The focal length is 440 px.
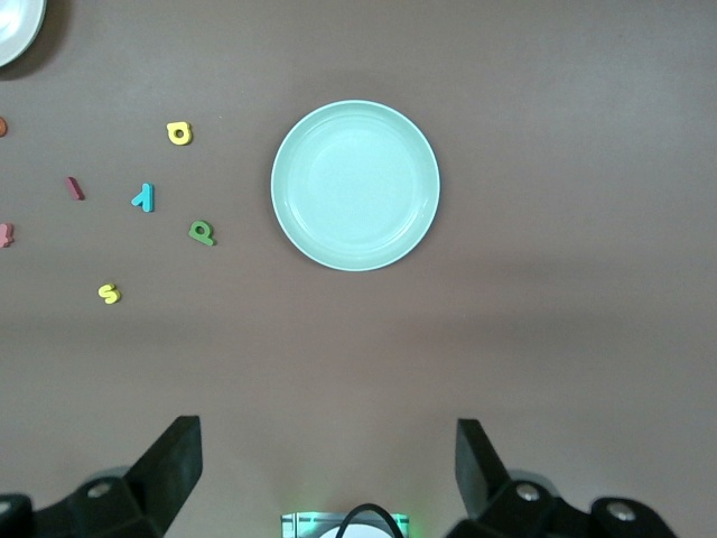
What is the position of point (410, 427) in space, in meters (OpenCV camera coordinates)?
(0.071, 0.227, 0.626)

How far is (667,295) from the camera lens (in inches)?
22.69

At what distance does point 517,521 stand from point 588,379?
0.60 metres

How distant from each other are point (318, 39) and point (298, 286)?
0.30 metres

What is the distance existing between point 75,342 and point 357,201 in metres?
0.43

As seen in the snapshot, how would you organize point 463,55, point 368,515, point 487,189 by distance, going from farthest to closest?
1. point 368,515
2. point 487,189
3. point 463,55

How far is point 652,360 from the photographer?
60.1 centimetres

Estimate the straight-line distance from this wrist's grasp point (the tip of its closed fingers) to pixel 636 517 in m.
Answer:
0.10

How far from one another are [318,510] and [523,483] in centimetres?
64.9

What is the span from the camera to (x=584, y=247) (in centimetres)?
55.8

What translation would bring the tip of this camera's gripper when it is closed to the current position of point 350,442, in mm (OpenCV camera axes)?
(-6, 191, 468)

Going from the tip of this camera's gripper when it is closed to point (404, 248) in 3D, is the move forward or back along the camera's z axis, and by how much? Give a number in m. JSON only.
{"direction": "forward", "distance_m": 0.373}

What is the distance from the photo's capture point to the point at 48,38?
0.49 m

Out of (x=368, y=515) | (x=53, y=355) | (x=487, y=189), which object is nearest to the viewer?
(x=487, y=189)

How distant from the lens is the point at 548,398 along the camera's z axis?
615 mm

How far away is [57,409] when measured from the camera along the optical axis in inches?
24.12

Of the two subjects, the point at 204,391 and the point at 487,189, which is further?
the point at 204,391

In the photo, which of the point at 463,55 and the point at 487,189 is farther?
the point at 487,189

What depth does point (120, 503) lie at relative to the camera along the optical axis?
10.2 cm

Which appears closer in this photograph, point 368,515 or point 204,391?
point 204,391

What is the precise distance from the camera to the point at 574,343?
0.59m

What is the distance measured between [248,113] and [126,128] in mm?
148

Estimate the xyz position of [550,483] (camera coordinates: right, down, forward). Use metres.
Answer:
(0.288, 0.324, 0.654)

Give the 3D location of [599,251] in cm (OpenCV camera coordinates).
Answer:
(31.0, -2.5, 56.0)

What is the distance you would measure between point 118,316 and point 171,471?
0.53 m

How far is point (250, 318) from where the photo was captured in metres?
0.58

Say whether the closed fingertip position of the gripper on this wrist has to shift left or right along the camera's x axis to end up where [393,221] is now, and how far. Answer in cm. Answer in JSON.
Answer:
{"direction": "right", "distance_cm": 5.1}
